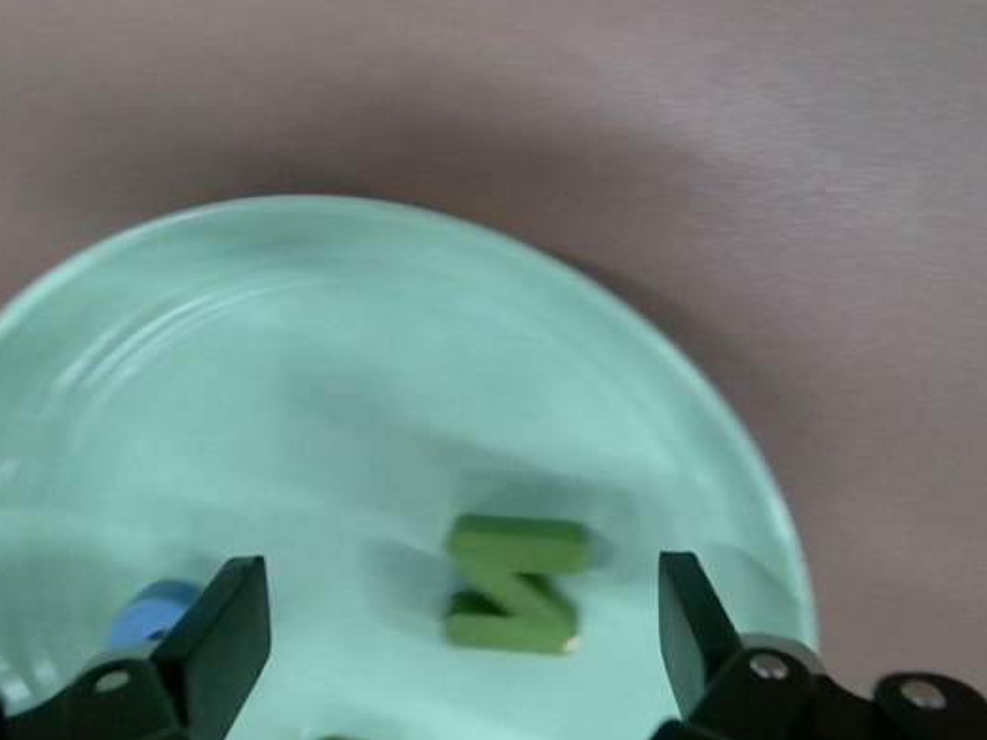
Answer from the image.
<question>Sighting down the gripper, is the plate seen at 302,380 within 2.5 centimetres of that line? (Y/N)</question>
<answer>N</answer>
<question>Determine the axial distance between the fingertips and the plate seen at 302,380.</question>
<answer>0.007 metres</answer>
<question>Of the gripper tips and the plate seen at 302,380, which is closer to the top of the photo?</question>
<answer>the plate seen at 302,380</answer>
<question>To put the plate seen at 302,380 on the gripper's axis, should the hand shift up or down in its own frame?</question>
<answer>up</answer>
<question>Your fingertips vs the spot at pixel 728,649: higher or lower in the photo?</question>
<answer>higher</answer>
